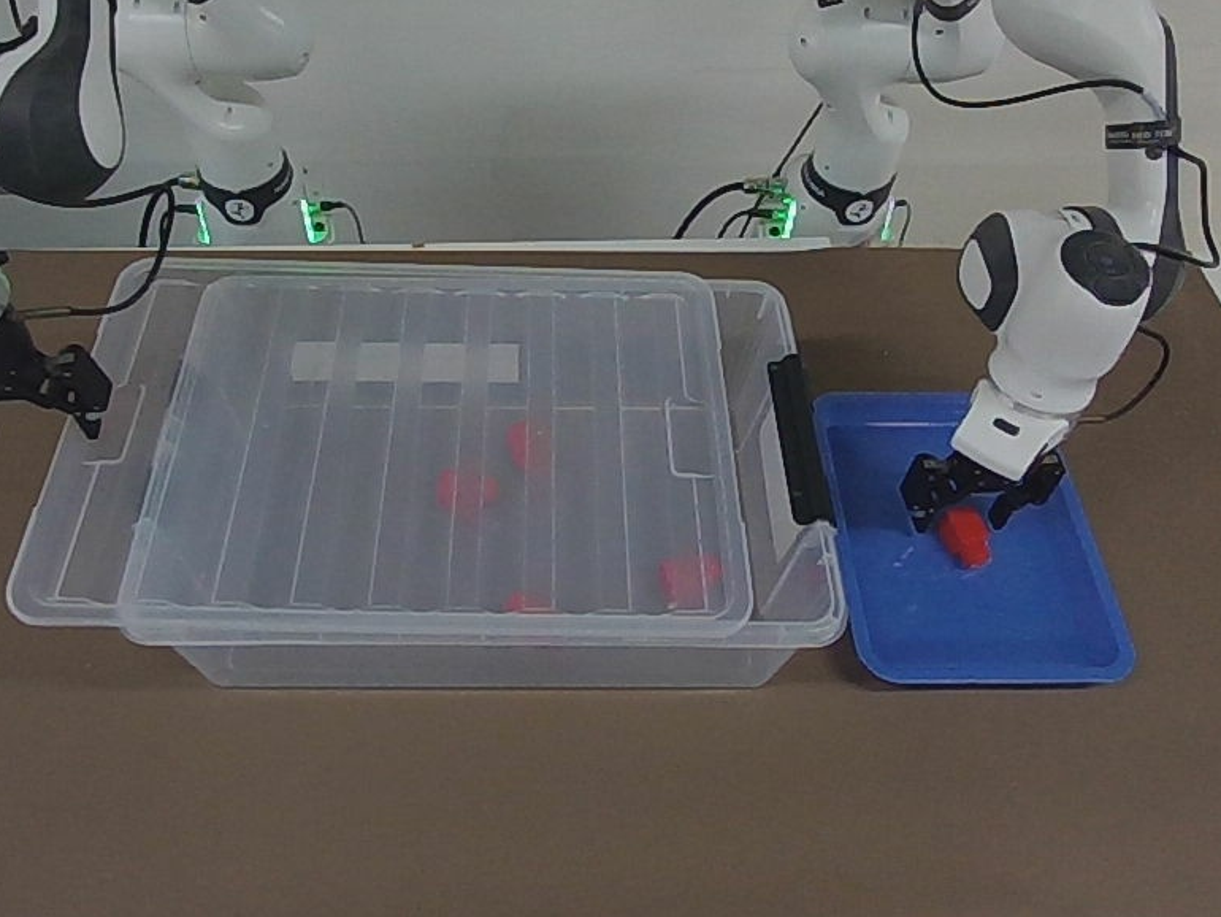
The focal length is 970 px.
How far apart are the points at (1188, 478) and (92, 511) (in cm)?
110.7
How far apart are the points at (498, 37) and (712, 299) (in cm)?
94.5
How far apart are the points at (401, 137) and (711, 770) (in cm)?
137.3
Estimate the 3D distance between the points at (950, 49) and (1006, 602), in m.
0.627
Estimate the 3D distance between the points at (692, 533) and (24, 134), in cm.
56.5
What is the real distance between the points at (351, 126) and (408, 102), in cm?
12.6
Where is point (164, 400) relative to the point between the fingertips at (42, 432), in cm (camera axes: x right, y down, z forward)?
9.9, -2.9, 2.1
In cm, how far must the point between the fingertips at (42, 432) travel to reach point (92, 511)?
11.0
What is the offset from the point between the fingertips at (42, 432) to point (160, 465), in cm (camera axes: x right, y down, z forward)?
11.1, 2.9, -1.6
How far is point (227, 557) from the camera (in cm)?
78.1
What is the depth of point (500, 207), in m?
1.998
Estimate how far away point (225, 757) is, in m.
0.867
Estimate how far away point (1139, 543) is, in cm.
101.5
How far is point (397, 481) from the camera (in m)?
0.832
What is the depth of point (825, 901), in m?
0.806
